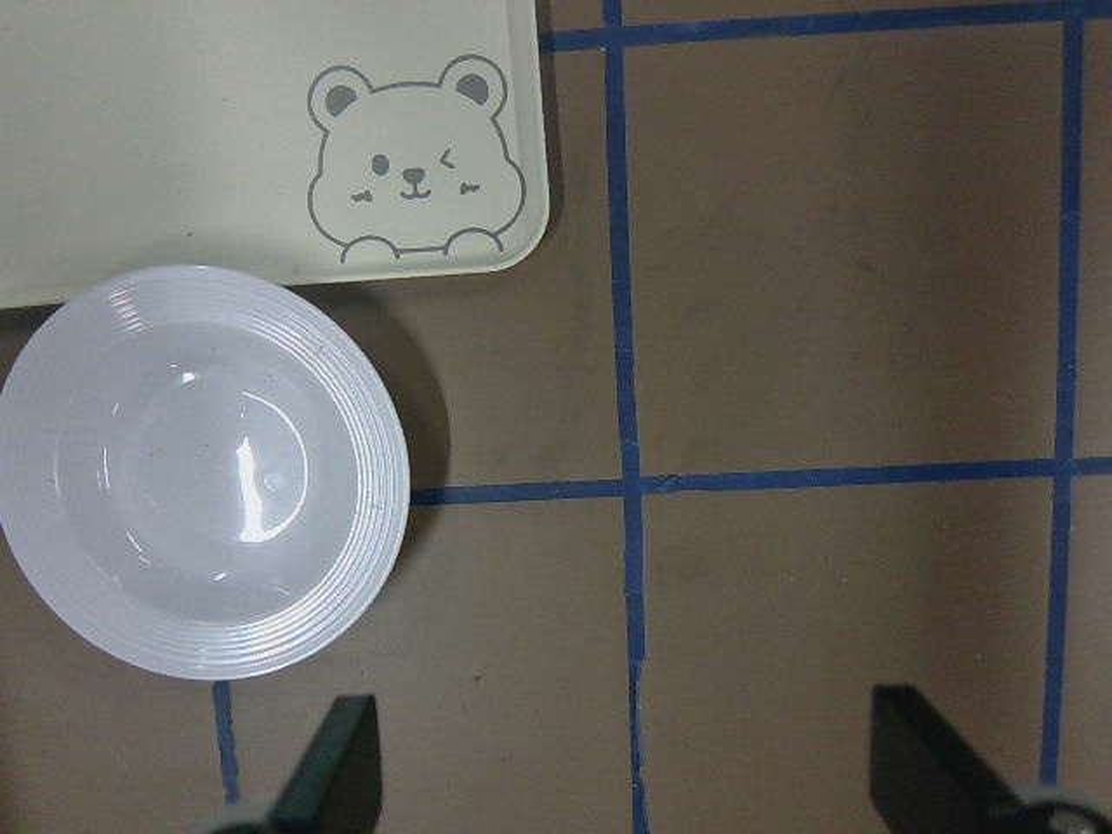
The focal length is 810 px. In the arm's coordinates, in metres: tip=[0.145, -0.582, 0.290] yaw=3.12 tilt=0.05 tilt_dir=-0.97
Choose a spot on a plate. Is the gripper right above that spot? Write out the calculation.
Plate: at (205, 468)
Spot straight below the gripper: (597, 481)
Offset right in the picture ≈ -0.217 m
Offset up in the picture ≈ 0.014 m
Picture right, in the arm's axes = (cos(yaw), sin(yaw)) = (cos(3.12), sin(3.12)) = (-1.000, 0.022)
Picture up, in the arm's axes = (-sin(yaw), cos(yaw)) = (-0.022, -1.000)
Move = offset right × picture right + offset up × picture up = -0.217 × (-1.000, 0.022) + 0.014 × (-0.022, -1.000) = (0.217, -0.019) m
Target = tip + move = (0.145, -0.582) + (0.217, -0.019) = (0.362, -0.601) m
Distance to move = √(0.217² + (-0.019)²) = 0.218 m
Lined up (within 0.02 m)? 0.218 ≥ 0.02, so no
